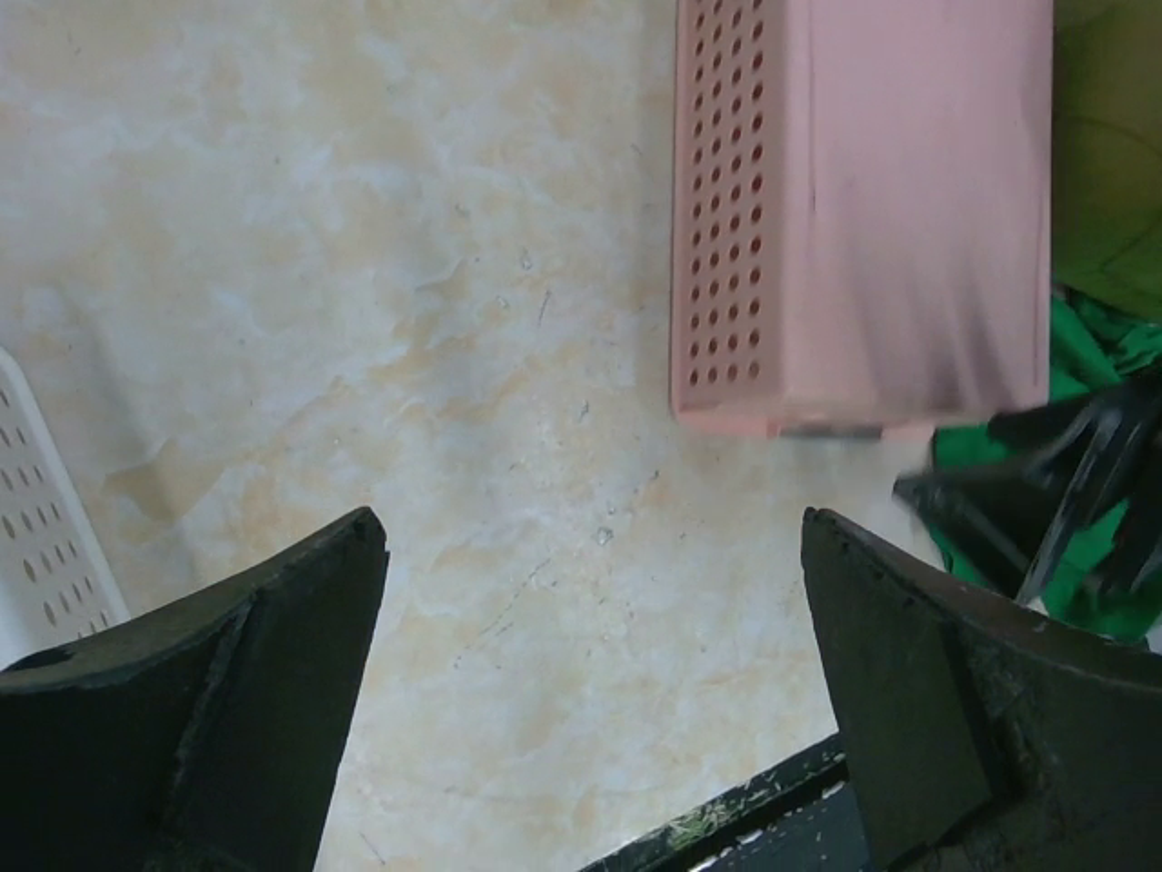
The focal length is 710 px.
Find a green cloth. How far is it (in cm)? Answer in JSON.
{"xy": [1099, 344], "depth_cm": 51.0}
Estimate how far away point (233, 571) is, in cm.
29.8
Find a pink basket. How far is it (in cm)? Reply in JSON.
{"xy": [861, 155], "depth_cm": 33.5}
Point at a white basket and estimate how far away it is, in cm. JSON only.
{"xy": [59, 589], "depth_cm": 23.7}
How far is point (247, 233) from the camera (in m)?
0.301
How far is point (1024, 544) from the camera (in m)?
0.288
